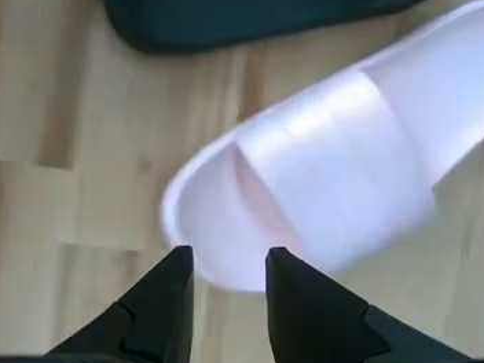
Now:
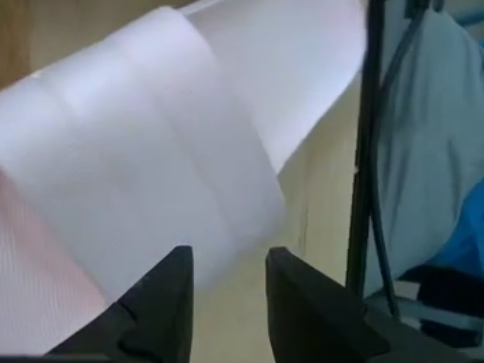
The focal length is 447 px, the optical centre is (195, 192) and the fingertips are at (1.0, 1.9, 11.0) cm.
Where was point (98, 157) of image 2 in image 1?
[307, 163]
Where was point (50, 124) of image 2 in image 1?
[281, 142]
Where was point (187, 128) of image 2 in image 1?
[363, 149]
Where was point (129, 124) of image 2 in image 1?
[328, 143]
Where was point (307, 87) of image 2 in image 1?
[474, 111]
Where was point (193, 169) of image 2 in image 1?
[367, 174]
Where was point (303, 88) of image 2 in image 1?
[469, 112]
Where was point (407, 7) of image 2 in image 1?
out of view
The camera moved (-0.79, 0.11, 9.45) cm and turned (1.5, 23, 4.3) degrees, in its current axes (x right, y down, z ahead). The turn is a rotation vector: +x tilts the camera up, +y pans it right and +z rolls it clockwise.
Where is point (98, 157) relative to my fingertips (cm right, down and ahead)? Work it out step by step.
Match in image 1: (307, 163)
Lens distortion: small
Corrected for the turn = (307, 163) rotated by (-1.5, -23, -4.3) degrees = (123, 174)
Shift in x = 123 − 98 = 25 px
Pixels from centre = 123 − 195 = -72 px
Depth = (focal length × move right − pixels from centre × move ahead) / shift = (447 × (-0.79) − (-72) × 9.45) / 25 = (-353.13 − (-680.4)) / 25 = 327.27 / 25 = 13.1 cm
Right of the camera = (x − centre x) × depth / focal length = (98 − 195) × 13.1 / 447 = -2.8 cm
Down from the camera = (y − centre y) × depth / focal length = (157 − 192) × 13.1 / 447 = -1.0 cm
Offset = (right, down, depth) − fingertips = (-2.8, -1.0, 13.1) − (1.0, 1.9, 11.0) = (-3.8, -2.9, 2.1) cm
Between the fingers? no
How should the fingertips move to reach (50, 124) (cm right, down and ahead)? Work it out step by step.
Match in image 1: (281, 142)
Lens distortion: small
Corrected for the turn = (281, 142) rotated by (-1.5, -23, -4.3) degrees = (96, 154)
Shift in x = 96 − 50 = 46 px
Pixels from centre = 96 − 195 = -99 px
Depth = (focal length × move right − pixels from centre × move ahead) / shift = (447 × (-0.79) − (-99) × 9.45) / 46 = (-353.13 − (-935.55)) / 46 = 582.42 / 46 = 12.7 cm
Right of the camera = (x − centre x) × depth / focal length = (50 − 195) × 12.7 / 447 = -4.1 cm
Down from the camera = (y − centre y) × depth / focal length = (124 − 192) × 12.7 / 447 = -1.9 cm
Offset = (right, down, depth) − fingertips = (-4.1, -1.9, 12.7) − (1.0, 1.9, 11.0) = (-5.1, -3.8, 1.7) cm
Between the fingers? no
